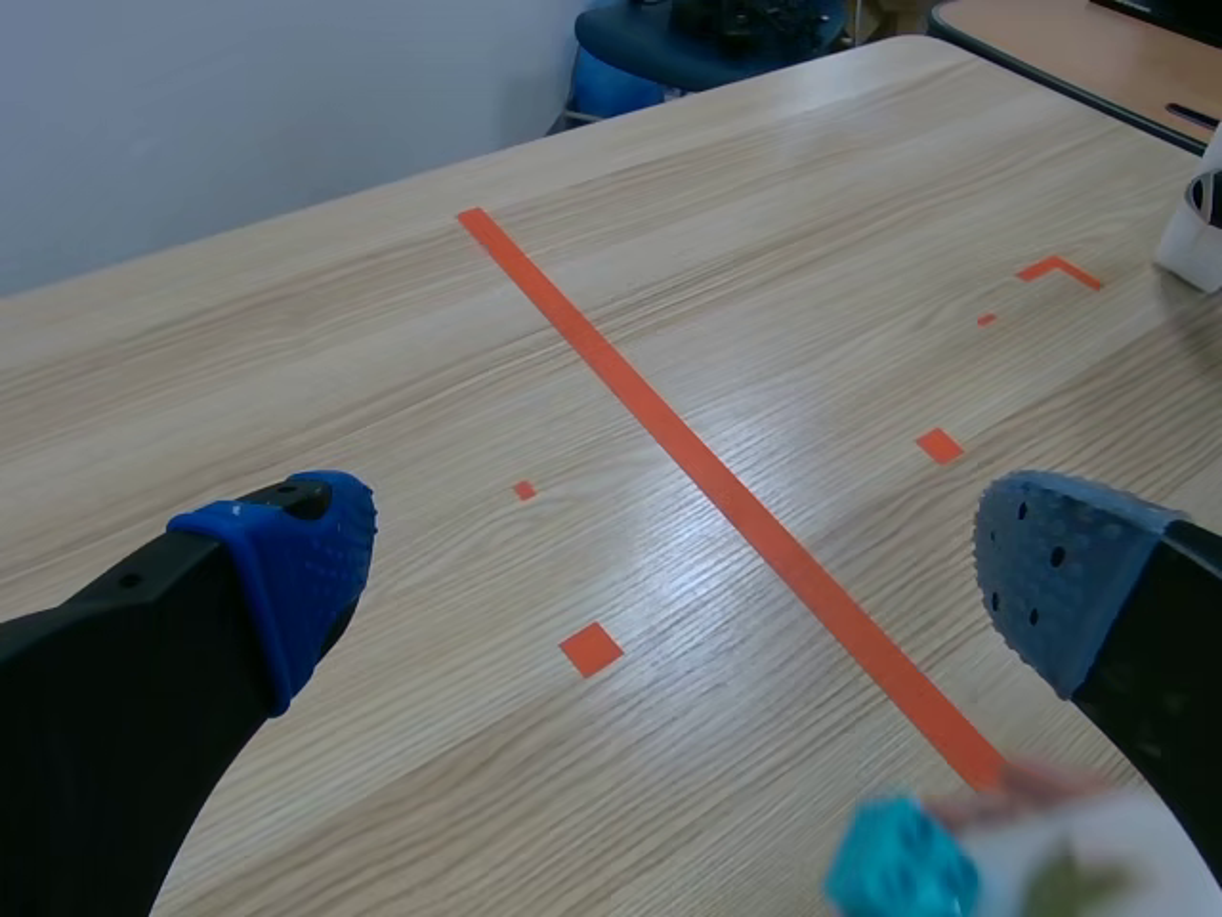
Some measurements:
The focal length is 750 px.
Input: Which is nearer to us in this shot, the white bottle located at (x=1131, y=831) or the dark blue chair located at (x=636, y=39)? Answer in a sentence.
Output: Of the white bottle located at (x=1131, y=831) and the dark blue chair located at (x=636, y=39), nearest the camera position is the white bottle.
